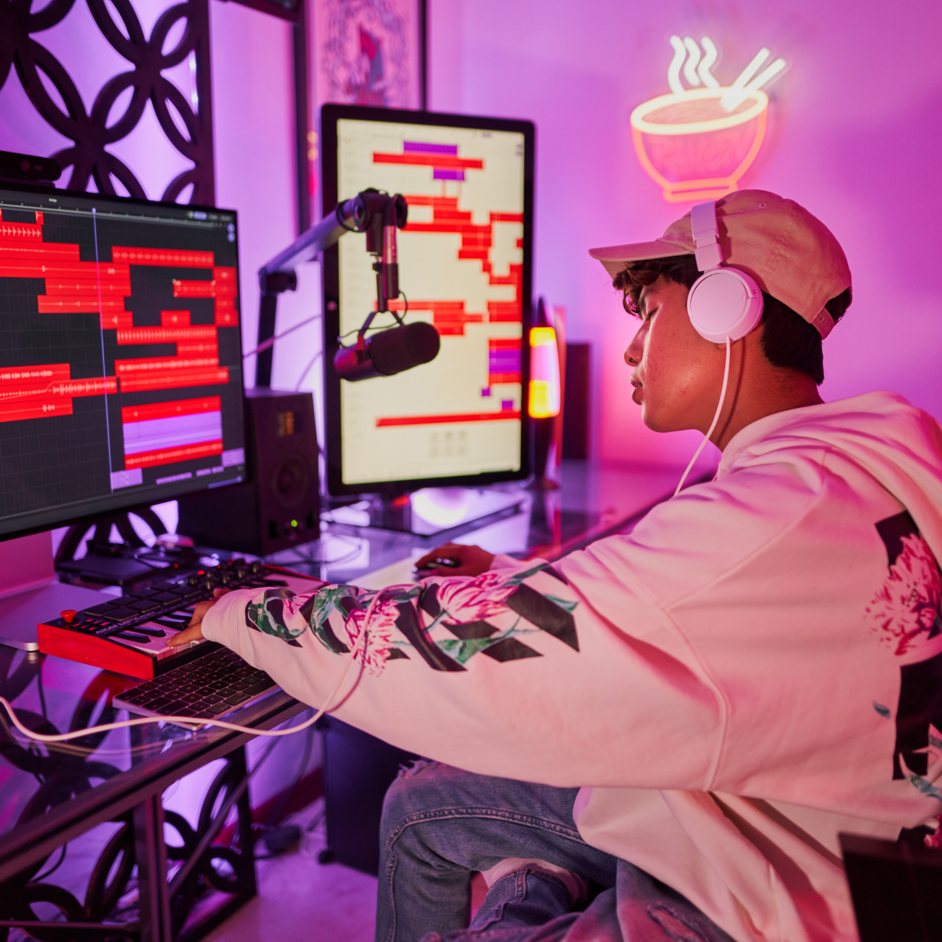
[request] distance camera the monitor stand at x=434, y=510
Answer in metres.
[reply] 2.05 m
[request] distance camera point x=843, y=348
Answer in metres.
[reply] 2.22 m
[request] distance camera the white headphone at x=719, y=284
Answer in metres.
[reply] 1.19 m
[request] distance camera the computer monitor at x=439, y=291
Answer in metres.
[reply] 1.94 m
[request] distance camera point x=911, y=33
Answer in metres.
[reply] 2.06 m
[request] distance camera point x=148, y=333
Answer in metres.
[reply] 1.49 m
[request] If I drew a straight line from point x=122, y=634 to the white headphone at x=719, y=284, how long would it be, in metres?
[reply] 0.74 m
